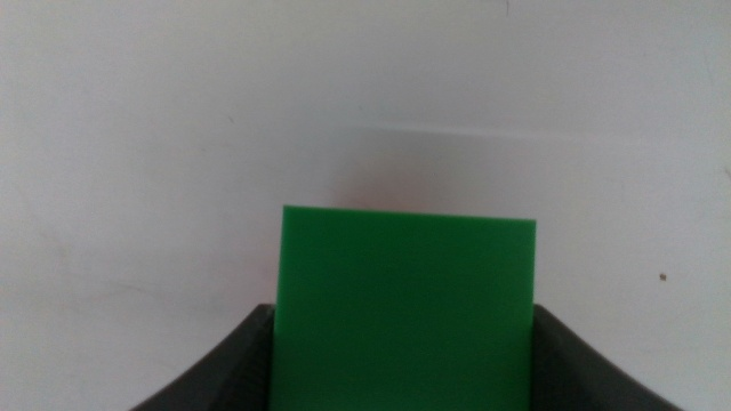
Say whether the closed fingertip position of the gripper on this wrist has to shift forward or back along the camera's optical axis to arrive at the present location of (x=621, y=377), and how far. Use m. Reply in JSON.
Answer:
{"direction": "back", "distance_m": 0.033}

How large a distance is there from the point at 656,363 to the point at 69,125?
11.76 inches

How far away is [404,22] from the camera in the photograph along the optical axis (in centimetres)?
24.5

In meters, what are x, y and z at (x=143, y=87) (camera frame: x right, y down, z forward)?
(-0.105, -0.055, 0.245)

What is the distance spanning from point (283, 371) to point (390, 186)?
151mm

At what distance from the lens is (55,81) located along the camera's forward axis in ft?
0.804

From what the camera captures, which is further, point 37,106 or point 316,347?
point 37,106

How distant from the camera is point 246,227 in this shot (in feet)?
0.805

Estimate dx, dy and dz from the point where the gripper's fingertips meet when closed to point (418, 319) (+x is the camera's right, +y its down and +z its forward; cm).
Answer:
(0.4, -0.9, -1.5)

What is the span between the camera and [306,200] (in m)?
0.245

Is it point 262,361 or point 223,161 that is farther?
point 223,161

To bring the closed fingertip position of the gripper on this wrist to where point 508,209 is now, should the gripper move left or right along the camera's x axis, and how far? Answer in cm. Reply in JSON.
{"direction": "right", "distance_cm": 6.1}

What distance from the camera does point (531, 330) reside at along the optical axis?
106 millimetres

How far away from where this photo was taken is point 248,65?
0.804 ft

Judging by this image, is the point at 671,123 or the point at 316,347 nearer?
the point at 316,347

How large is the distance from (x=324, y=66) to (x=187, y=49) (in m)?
0.065

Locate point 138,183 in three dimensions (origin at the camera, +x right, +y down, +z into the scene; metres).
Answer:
(-0.107, -0.010, 0.245)

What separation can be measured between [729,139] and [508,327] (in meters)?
0.207

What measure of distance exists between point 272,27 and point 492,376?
0.643 feet

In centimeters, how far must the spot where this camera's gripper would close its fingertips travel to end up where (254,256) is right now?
14.0

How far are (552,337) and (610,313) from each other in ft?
0.550

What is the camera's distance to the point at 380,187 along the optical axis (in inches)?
9.67

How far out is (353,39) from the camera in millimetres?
245

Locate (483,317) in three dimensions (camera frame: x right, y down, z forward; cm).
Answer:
(2.4, 2.3, 10.5)

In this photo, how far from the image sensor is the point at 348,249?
0.345 ft
